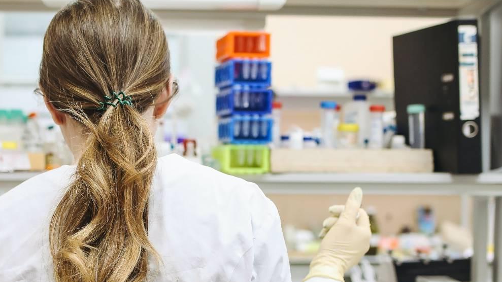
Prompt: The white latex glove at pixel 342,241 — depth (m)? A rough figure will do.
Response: Around 1.54 meters.

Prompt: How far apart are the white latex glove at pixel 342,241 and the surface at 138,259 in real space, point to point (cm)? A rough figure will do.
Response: roughly 42 centimeters

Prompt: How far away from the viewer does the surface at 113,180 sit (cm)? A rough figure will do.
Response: Maybe 125 centimeters.

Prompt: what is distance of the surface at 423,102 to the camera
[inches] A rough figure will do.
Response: It's roughly 79 inches from the lens.

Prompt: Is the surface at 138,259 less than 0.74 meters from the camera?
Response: Nope.

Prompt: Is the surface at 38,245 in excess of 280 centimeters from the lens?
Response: Nope.

